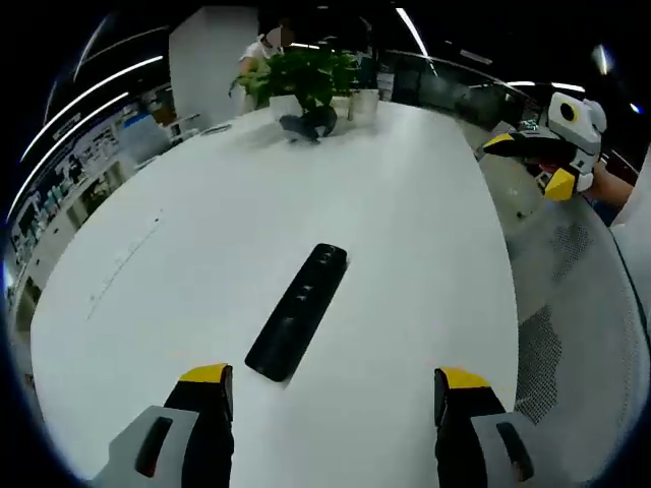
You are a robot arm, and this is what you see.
Relative to the camera, the black remote control sits at a depth of 17.0 cm.
The width of the black remote control is 4.3 cm.
